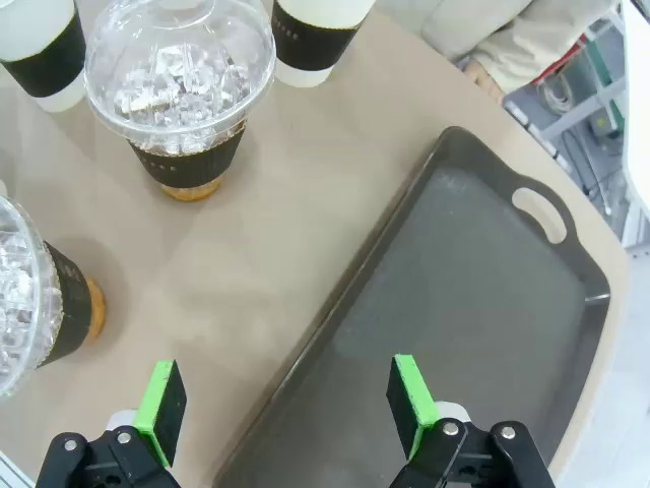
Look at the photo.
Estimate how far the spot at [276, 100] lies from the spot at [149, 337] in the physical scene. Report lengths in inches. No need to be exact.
9

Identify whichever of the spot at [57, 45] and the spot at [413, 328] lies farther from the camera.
spot at [413, 328]

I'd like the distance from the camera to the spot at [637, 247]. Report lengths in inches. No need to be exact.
26

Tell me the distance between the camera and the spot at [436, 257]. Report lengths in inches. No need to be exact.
12

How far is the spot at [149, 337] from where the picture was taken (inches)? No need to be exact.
10

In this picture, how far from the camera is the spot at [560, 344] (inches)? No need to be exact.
13

